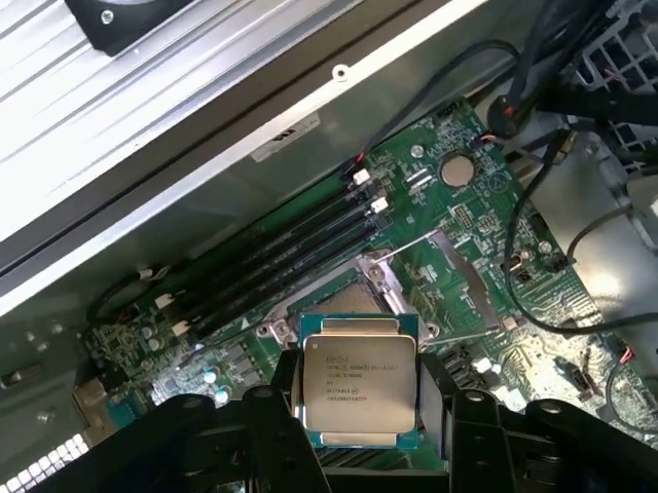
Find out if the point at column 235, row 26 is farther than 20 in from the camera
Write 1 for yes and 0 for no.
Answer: 0
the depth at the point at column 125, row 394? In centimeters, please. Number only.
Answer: 27.5
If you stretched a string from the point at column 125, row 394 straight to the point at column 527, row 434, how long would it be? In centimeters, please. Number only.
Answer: 26.5
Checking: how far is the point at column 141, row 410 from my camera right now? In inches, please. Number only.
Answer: 10.8
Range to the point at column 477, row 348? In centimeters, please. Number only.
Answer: 24.1
